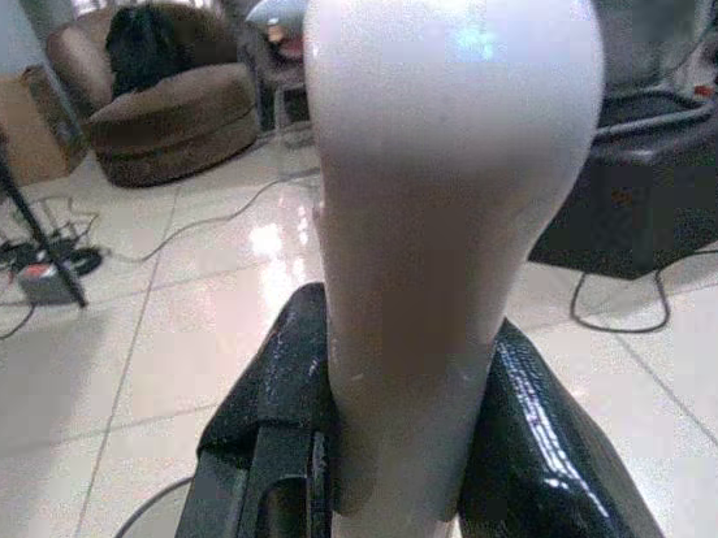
**Point x=90, y=489 vs point x=429, y=121: how much deeper into the scene is the first, in centimetres? No need to be exact.**
approx. 87 cm

**Need to know the nearer one: point x=134, y=352 or point x=523, y=386.**
point x=523, y=386

**closer to camera: point x=414, y=155 or point x=701, y=120?**
point x=414, y=155

**What's the distance to point x=396, y=471 from the camera position, in centimetres? No need to be exact.**
approx. 7 cm

**How much distance lies between point x=701, y=120 and point x=429, y=121, point to point, in centimetres? No need to be exact.**
approx. 126 cm

